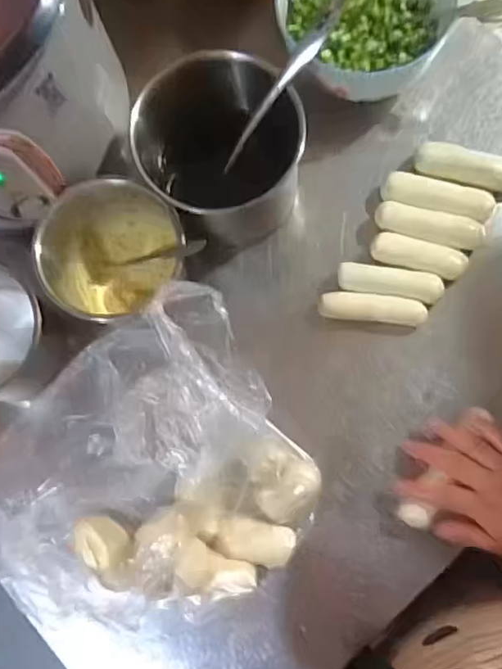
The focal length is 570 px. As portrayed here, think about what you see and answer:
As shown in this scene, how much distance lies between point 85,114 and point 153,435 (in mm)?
317

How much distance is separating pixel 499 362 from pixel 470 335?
0.039m

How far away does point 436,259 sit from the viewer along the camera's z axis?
559 millimetres

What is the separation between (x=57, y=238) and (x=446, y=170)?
401 millimetres

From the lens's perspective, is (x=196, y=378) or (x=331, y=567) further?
(x=331, y=567)

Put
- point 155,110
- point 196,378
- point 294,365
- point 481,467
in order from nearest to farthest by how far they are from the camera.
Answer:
point 196,378
point 481,467
point 155,110
point 294,365

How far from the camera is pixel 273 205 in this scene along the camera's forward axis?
608 mm

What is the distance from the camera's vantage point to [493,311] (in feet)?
1.796

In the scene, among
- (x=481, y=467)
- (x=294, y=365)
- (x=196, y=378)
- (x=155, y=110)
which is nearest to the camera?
(x=196, y=378)

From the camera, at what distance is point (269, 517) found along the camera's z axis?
20.15 inches

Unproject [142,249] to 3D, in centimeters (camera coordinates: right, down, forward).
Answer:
(-11.1, -8.6, 61.6)

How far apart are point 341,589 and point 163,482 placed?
20.0 cm

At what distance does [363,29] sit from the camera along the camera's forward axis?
1.923 feet

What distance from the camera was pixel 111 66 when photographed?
592 millimetres

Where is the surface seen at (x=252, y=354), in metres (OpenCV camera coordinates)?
(0.003, 0.025, 0.623)

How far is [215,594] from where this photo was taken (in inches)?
19.06

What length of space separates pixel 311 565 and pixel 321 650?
0.080 metres

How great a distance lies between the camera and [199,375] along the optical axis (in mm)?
408

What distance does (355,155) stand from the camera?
652 mm

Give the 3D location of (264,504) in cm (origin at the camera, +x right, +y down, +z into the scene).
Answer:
(1.3, 15.8, 51.1)

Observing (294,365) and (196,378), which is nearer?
(196,378)

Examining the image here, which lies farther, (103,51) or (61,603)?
(103,51)

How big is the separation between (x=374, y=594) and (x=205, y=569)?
16.6cm
